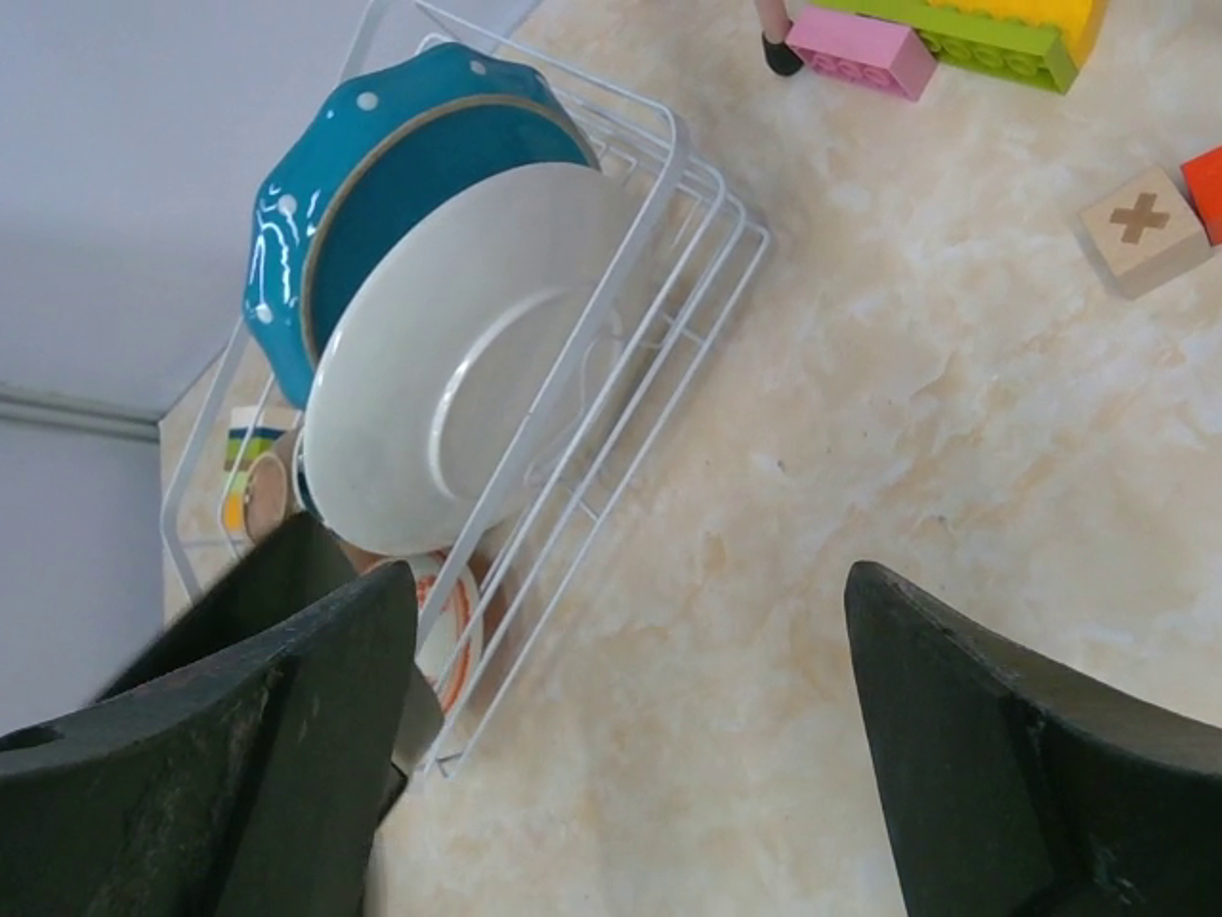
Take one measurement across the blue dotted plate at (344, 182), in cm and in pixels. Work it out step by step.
Real size: about 16.6 cm
Opposite edges: (243, 311), (536, 69)
Size in the image = sqrt((536 - 243)^2 + (311 - 69)^2) = 380 px
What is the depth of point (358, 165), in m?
0.321
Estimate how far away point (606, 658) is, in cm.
45.7
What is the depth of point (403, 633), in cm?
13.8
